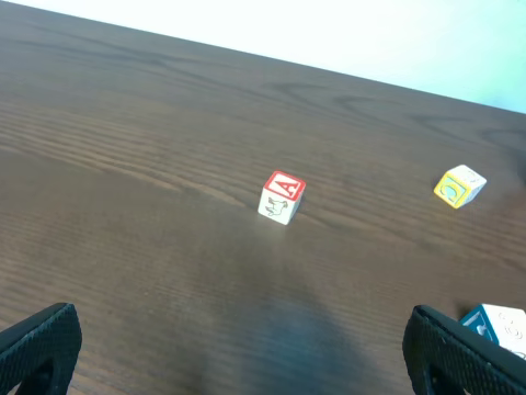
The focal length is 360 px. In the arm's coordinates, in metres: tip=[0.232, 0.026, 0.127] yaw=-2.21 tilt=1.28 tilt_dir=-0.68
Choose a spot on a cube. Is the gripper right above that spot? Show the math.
Cube: at (498, 323)
Spot straight below the gripper: below the picture
Error right in the picture ≈ 0.197 m
Error up in the picture ≈ 0.073 m
Picture right, in the arm's axes = (cos(yaw), sin(yaw)) = (cos(-2.21), sin(-2.21)) = (-0.597, -0.803)
Picture up, in the arm's axes = (-sin(yaw), cos(yaw)) = (0.803, -0.597)
Move = error right × picture right + error up × picture up = 0.197 × (-0.597, -0.803) + 0.073 × (0.803, -0.597) = (-0.059, -0.202) m
New position = tip + move = (0.232, 0.026) + (-0.059, -0.202) = (0.173, -0.176) m
Length of the move = √((-0.059)² + (-0.202)²) = 0.210 m
Lined up (within 0.02 m)? 0.210 ≥ 0.02, so no
